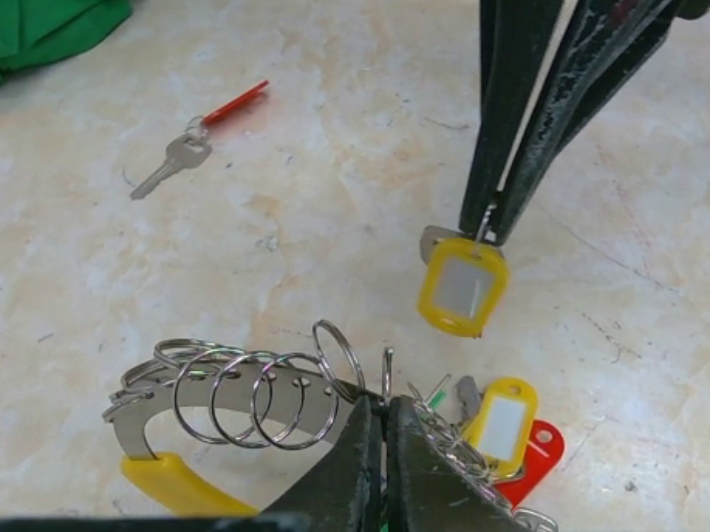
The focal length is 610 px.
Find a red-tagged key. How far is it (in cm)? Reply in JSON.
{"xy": [546, 446], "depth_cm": 24.4}
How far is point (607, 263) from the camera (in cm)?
28.9
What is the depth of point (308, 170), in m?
0.33
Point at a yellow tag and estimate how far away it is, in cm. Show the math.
Position in the image: (466, 279)
Edges: (452, 332), (476, 243)
Size in the image = sqrt((476 - 452)^2 + (332 - 243)^2) = 92 px
True size: about 2.5 cm
Depth = focal length * true size / size in the image = 610 * 2.5 / 92 = 16.6 cm
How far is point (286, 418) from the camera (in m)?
0.14
